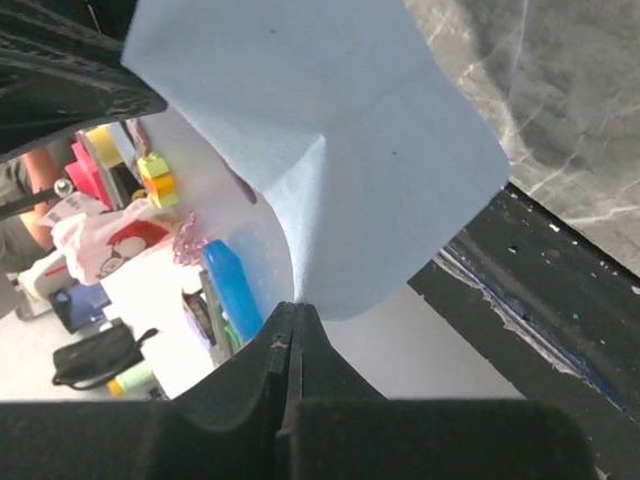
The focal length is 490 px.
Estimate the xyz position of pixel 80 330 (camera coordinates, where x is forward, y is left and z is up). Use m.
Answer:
(2.710, 1.344, -0.508)

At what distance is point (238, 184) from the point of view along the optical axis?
52.8 centimetres

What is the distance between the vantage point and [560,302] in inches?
9.35

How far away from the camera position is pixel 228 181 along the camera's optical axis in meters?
0.555

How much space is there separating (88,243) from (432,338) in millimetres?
606

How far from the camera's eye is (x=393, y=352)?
40.0cm

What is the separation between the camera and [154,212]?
2.715 ft

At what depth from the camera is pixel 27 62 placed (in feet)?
0.407

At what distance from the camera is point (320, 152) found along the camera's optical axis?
0.151 meters

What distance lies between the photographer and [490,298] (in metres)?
0.276

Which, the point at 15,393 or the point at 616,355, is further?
the point at 15,393

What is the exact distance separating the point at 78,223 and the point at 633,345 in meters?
0.765

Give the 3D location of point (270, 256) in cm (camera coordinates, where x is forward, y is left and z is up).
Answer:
(53.7, 5.4, -1.8)

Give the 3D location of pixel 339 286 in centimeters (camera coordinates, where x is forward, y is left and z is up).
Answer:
(15.4, -0.6, -1.5)

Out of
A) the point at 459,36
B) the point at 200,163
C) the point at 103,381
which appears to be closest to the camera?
the point at 459,36

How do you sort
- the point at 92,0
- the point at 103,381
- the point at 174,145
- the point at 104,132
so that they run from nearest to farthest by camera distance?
the point at 92,0 < the point at 174,145 < the point at 104,132 < the point at 103,381

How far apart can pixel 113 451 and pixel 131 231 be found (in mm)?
831

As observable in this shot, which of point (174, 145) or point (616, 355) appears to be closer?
point (616, 355)

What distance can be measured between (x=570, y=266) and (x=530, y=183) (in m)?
0.043

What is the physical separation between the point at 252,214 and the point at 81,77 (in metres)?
0.399

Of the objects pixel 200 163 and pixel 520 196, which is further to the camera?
pixel 200 163

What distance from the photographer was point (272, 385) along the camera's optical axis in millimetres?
81
